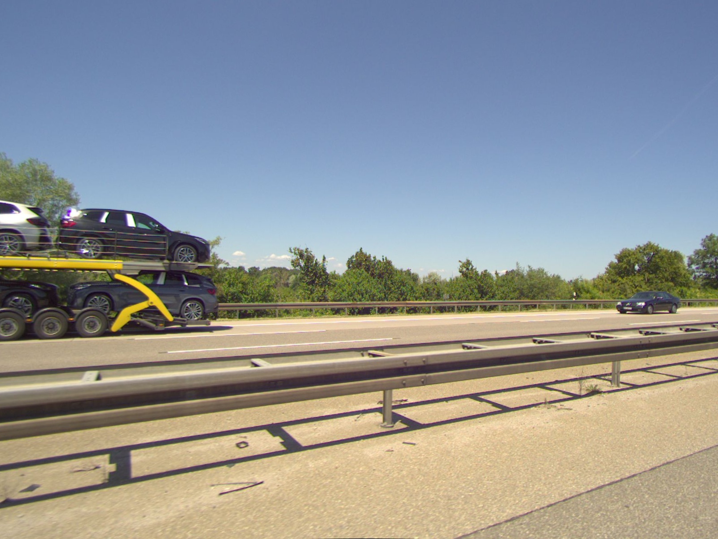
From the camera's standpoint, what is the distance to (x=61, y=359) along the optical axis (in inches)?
329

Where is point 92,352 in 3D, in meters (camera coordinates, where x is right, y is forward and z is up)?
(-5.49, 9.25, -1.64)

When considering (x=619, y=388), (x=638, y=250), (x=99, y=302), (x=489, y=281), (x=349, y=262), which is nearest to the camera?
(x=619, y=388)

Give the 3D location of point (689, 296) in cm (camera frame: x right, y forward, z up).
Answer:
(3301, 4344, -260)

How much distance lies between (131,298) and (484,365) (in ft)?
41.6

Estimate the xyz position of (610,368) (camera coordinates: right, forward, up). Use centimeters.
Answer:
(377, 653, -142)

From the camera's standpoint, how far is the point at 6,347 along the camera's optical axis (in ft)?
32.6

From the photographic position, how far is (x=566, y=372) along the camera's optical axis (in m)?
7.17

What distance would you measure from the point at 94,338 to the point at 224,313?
4.06 meters

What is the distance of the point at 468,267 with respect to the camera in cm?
3319

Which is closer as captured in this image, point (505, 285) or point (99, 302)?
point (99, 302)

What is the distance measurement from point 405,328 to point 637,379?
8.53m

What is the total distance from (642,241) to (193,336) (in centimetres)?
5167

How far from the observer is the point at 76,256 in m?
13.0

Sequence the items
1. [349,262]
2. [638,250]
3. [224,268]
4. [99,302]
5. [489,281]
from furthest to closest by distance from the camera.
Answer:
[638,250]
[489,281]
[349,262]
[224,268]
[99,302]

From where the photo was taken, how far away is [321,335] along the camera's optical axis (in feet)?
41.3

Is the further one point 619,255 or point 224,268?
point 619,255

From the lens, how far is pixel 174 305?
14539 millimetres

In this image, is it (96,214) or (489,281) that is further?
(489,281)

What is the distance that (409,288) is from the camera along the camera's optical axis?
1135 inches

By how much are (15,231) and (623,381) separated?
48.7ft

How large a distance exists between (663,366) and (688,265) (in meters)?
69.9

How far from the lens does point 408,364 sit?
4280mm
